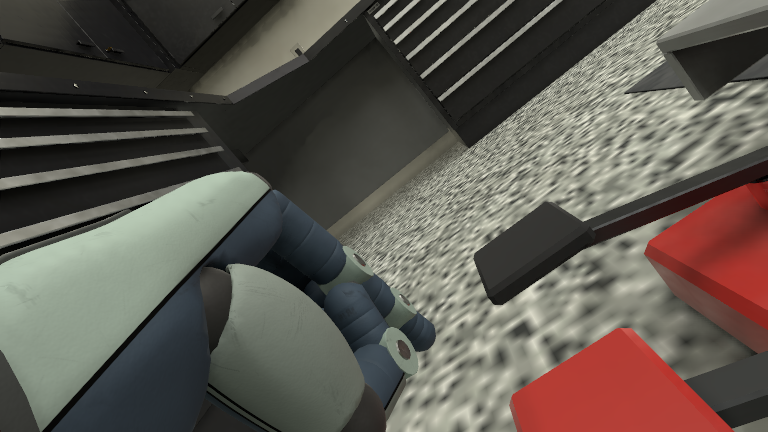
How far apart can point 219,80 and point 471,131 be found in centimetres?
186.9

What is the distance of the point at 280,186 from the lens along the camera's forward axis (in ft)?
10.601

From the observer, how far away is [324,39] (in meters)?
2.280

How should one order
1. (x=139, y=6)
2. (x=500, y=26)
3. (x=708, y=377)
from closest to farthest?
(x=708, y=377) → (x=500, y=26) → (x=139, y=6)

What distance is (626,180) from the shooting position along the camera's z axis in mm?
745

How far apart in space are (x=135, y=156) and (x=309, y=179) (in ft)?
6.658

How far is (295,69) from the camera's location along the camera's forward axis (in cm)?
225.5

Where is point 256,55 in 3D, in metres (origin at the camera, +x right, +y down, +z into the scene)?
(-0.889, -1.119, 3.046)

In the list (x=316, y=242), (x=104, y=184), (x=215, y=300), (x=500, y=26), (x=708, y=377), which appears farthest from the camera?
(x=500, y=26)

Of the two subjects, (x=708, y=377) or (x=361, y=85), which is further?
(x=361, y=85)

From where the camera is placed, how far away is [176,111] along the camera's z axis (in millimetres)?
1487

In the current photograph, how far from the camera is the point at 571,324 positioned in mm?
526

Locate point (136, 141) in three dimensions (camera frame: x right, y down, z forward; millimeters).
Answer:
(-697, -210, 1229)

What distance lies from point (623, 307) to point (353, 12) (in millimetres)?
2136

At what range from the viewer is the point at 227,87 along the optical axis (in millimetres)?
3111

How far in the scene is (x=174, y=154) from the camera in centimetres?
129.3

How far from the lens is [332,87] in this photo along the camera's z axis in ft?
9.985

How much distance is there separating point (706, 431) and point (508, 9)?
7.866 feet

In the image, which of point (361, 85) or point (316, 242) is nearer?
point (316, 242)

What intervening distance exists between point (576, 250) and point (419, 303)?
0.649 metres

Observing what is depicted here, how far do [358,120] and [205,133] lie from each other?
1.510m

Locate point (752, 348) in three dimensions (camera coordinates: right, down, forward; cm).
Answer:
(27.6, 9.9, 32.8)

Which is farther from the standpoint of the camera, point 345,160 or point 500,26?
point 345,160
